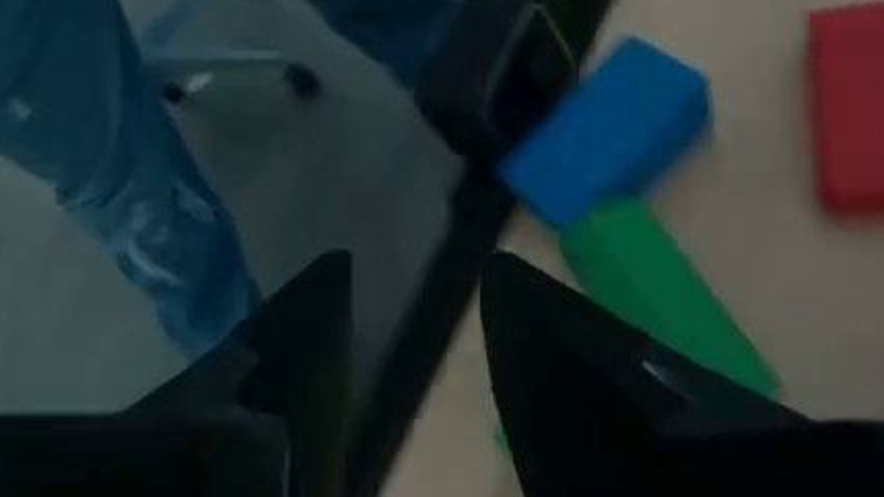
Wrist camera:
From the camera's view, does putting your hand on the left side of the red block at pixel (882, 102) and pushing move the red block at pixel (882, 102) toward the blue block at pixel (606, 133)? Format: JSON
=> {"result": "no"}
If you swept your eyes down from the top edge of the picture, which of the green block at pixel (668, 297) or the red block at pixel (882, 102) would you come to first? Format: JSON
=> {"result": "the red block"}
With left and right reversed by mistake, which of the red block at pixel (882, 102) or the blue block at pixel (606, 133) would be picked as 'the one on the left'? Format: JSON
=> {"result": "the red block"}
